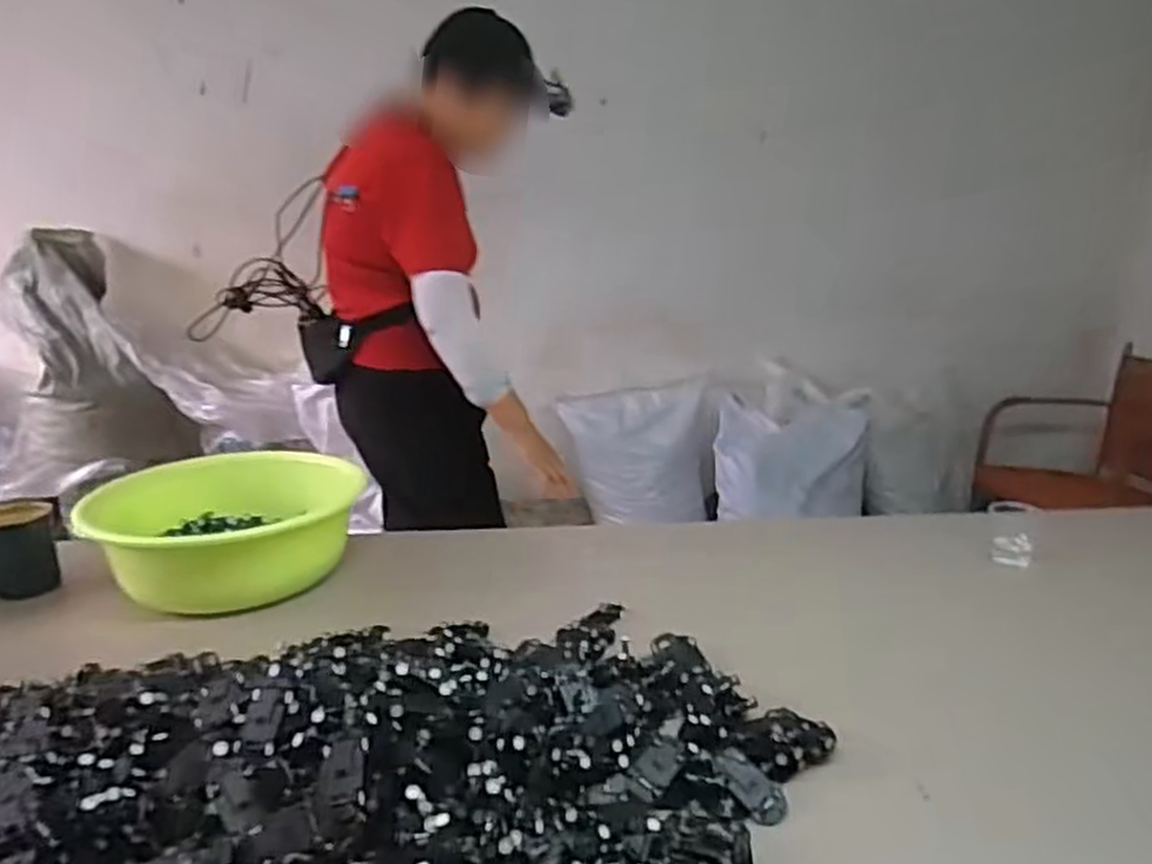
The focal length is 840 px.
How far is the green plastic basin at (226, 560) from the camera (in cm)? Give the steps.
Edges: (70, 529), (368, 486)
Physical size ≈ 39.3 cm
Size in the image = √((368 − 70)² + (529 − 486)²) = 301 px
Distance from the camera = focal length × physical size ÷ size in the image = 840 × 39.3 ÷ 301 = 109.7 cm
